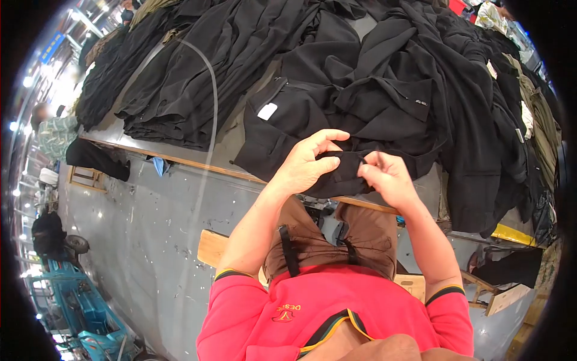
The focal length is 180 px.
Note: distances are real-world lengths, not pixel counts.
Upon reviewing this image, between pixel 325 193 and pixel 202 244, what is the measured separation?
1.803ft

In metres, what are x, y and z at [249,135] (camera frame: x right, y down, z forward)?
(-0.068, -0.094, 0.310)

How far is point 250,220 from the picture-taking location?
28.7 cm

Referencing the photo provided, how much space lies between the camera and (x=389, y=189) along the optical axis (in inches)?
9.40

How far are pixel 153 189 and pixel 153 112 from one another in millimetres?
1414

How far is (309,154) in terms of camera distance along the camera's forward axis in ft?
0.84

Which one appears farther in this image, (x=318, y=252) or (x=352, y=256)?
(x=318, y=252)

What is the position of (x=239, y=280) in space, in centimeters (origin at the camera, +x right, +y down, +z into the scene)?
(-8.0, 14.8, 26.2)

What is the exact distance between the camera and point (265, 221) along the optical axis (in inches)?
11.34

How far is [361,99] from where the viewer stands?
11.11 inches

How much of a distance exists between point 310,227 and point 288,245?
110 mm

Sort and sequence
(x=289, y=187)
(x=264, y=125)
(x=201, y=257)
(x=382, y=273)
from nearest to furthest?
(x=289, y=187) < (x=264, y=125) < (x=382, y=273) < (x=201, y=257)

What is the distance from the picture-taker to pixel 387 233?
1.525 feet

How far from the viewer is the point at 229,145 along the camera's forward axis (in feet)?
1.18

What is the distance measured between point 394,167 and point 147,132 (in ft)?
1.79

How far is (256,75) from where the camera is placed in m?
0.38

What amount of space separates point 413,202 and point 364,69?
263mm

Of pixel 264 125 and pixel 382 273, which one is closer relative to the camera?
pixel 264 125

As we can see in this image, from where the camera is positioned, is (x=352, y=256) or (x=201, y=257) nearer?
(x=352, y=256)

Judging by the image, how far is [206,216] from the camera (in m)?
1.21

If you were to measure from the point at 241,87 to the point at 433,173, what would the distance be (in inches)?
17.92

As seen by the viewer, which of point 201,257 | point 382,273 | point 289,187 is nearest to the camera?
point 289,187

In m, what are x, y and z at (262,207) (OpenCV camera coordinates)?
(-0.039, 0.030, 0.278)
